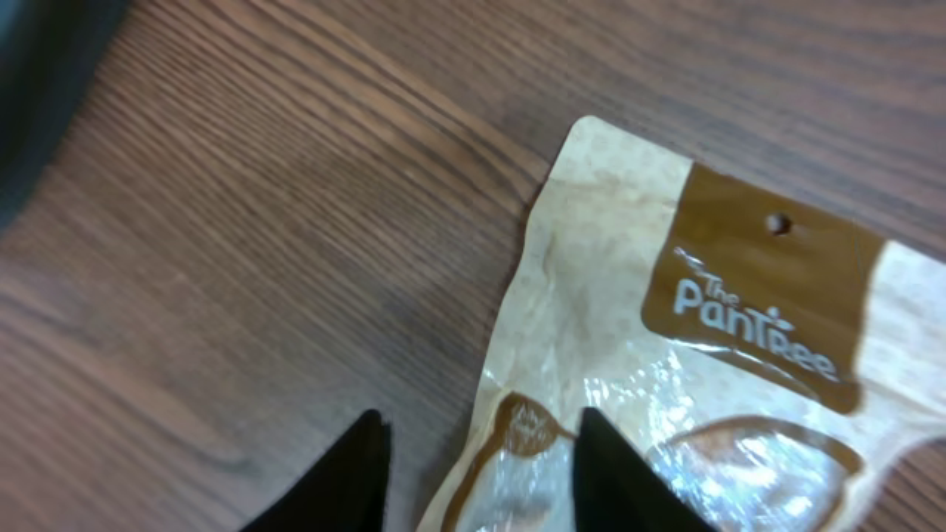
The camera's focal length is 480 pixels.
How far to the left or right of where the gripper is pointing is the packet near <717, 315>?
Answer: 0.075 meters right
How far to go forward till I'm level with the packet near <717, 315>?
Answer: 0.054 meters
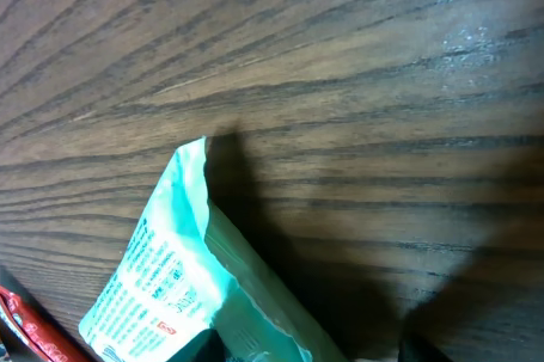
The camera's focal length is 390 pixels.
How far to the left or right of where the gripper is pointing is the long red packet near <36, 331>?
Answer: 0.152 meters left
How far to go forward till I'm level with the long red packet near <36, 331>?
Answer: 0.088 meters
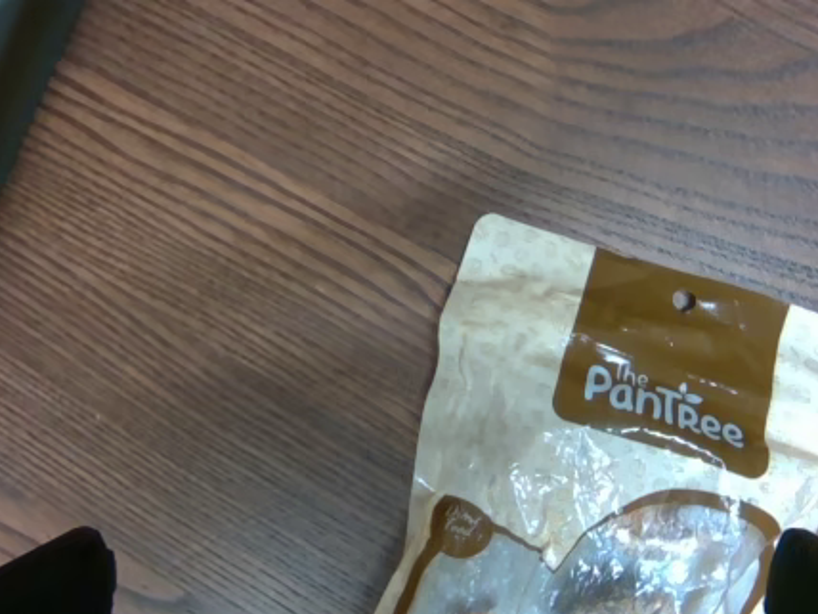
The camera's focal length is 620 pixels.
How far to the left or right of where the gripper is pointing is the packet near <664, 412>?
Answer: 0.075 meters right
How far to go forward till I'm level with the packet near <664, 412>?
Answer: 0.098 meters
